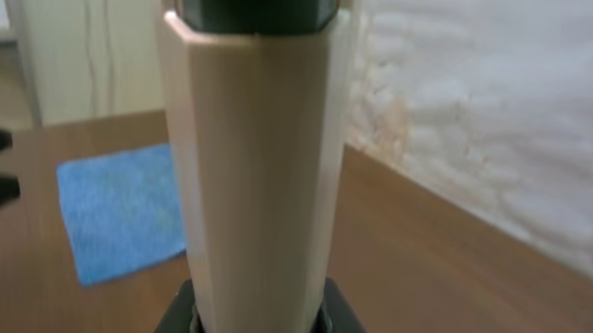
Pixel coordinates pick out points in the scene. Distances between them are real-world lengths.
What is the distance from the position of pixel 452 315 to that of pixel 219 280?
1.306ft

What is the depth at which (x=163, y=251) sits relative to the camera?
1.467ft

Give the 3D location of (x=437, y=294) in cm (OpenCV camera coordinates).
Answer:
(14.3, 13.1, 43.2)

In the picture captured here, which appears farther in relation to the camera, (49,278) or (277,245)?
(49,278)

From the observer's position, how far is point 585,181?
1.536ft

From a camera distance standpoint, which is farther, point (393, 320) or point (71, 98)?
point (71, 98)

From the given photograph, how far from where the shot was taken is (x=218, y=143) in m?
0.05

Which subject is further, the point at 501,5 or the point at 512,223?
the point at 512,223

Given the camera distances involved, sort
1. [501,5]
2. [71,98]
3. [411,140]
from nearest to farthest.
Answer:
[501,5] → [411,140] → [71,98]

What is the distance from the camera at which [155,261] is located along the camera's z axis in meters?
0.43

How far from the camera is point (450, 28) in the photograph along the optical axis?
565 mm

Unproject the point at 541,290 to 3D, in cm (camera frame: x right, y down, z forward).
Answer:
(25.6, 13.1, 45.2)

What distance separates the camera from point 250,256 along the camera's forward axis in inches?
2.46

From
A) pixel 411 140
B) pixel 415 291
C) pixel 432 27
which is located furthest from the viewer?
pixel 411 140

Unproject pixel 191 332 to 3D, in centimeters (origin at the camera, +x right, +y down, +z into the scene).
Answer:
(-1.9, 3.0, 7.1)

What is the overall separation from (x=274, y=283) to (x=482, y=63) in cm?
55.0

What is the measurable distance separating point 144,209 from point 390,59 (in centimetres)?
43.8

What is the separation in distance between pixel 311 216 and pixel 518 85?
526 mm

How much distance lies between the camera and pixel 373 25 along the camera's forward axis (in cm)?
67.1

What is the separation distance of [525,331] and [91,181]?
1.835 feet

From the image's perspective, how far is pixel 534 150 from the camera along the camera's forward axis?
50.4cm

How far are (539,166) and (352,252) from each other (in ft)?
0.80

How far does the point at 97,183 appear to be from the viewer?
0.57 meters
